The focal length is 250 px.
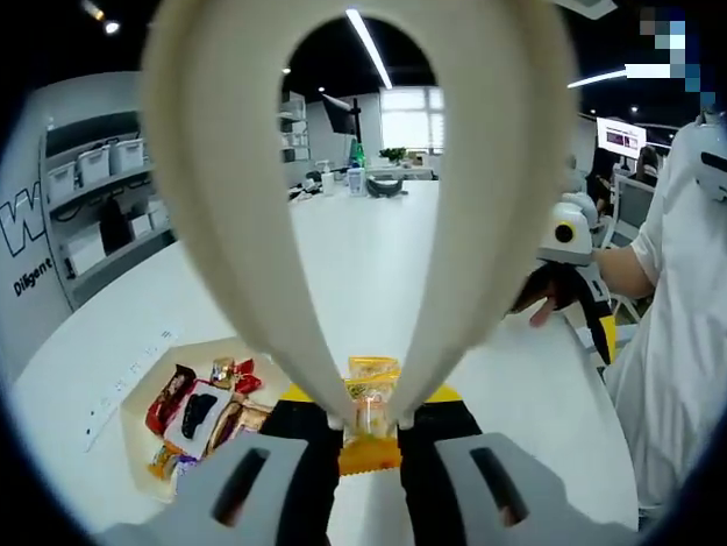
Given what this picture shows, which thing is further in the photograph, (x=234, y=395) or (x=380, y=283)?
(x=380, y=283)

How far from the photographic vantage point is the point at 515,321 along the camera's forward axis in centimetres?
27.4

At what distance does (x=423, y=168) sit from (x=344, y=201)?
2319 mm

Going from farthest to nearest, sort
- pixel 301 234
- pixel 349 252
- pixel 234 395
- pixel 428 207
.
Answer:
pixel 428 207, pixel 301 234, pixel 349 252, pixel 234 395

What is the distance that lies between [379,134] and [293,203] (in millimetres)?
3853

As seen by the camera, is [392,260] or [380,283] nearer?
[380,283]

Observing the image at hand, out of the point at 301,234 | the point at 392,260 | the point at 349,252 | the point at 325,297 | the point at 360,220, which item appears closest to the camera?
the point at 325,297

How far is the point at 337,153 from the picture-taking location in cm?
400.1

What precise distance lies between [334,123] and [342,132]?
0.101 meters

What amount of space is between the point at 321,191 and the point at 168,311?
3.722 ft

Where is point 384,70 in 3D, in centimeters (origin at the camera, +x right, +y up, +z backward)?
(34.3, 356.1, -322.6)

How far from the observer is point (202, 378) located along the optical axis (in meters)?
0.204

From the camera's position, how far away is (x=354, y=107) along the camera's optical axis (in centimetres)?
172.2

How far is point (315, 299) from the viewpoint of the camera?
14.37 inches

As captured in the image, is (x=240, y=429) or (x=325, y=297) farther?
(x=325, y=297)

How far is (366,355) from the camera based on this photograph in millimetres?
258

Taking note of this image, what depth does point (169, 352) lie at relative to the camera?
0.212 m

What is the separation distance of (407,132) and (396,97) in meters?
0.824

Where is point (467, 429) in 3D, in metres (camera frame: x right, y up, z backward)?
(0.032, -0.049, -0.061)

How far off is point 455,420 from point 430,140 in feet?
16.355

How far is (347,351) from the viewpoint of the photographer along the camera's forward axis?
0.875 feet

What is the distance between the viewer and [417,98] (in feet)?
12.834

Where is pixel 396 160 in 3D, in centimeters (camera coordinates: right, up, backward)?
(46.9, 164.5, -329.6)
